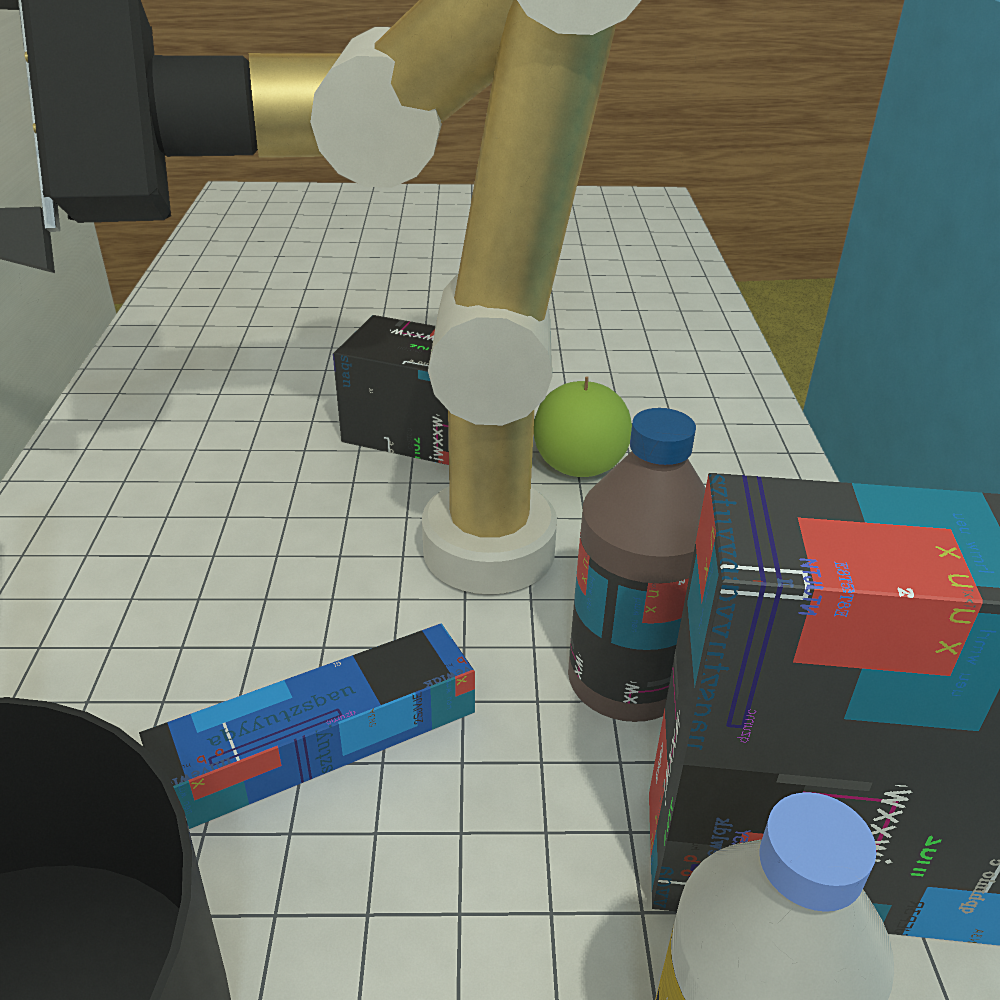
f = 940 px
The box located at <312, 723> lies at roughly 47.5 cm from the camera.
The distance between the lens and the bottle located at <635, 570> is 45.9 cm.
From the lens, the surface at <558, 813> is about 47.6 cm away.
